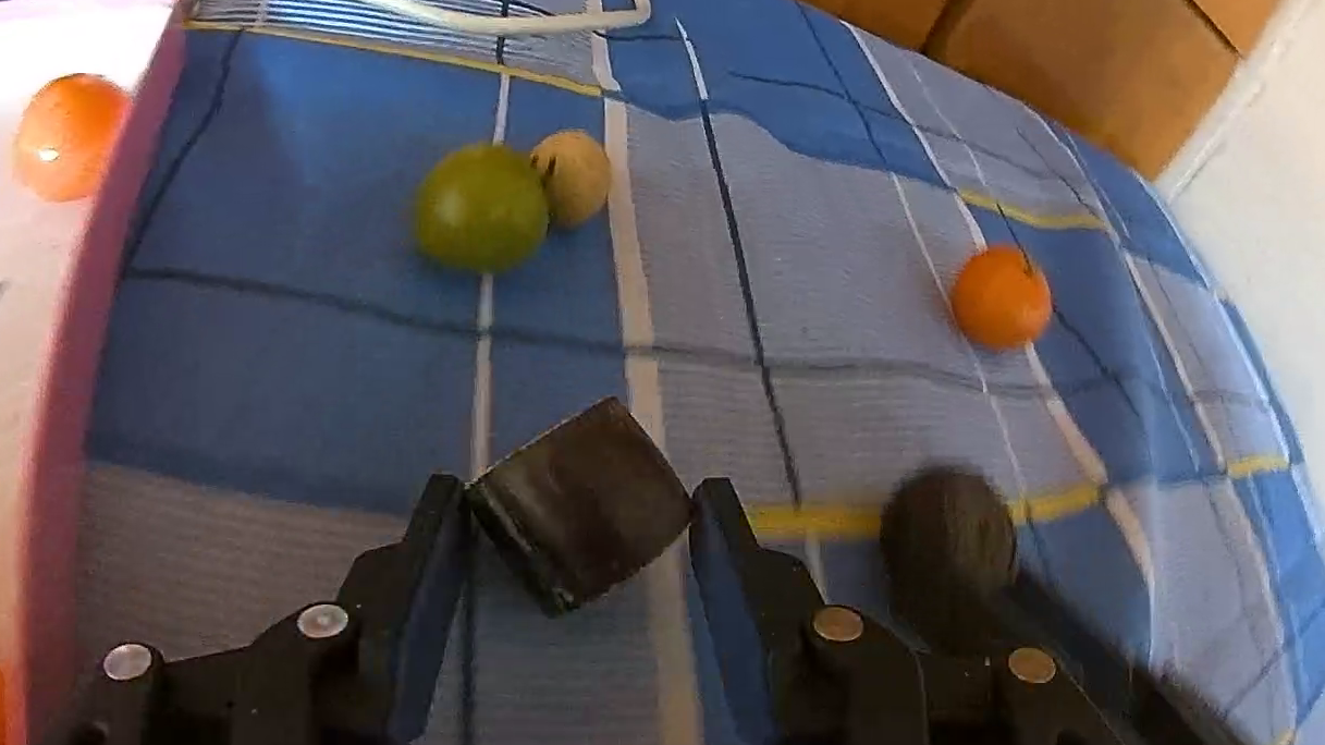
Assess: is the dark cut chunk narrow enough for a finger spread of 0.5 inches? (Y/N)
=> N
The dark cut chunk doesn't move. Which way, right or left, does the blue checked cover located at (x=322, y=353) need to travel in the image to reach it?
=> Right
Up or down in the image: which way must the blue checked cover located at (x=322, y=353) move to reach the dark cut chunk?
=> Down
